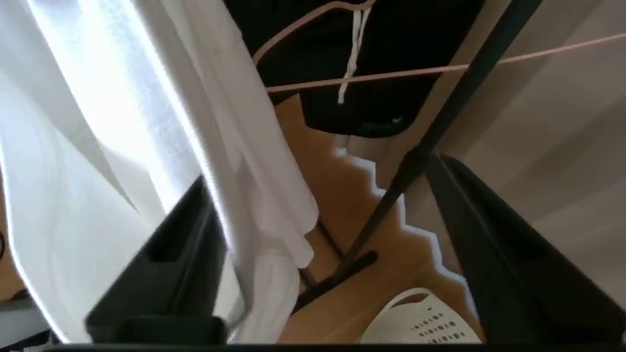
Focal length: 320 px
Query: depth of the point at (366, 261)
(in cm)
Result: 117.6 cm
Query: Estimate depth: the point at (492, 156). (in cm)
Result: 82.6 cm
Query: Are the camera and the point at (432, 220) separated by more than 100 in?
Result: no
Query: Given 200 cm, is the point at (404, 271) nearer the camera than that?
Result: yes
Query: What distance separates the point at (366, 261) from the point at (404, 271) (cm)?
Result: 15.4 cm
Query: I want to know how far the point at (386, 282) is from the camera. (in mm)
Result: 1172 mm
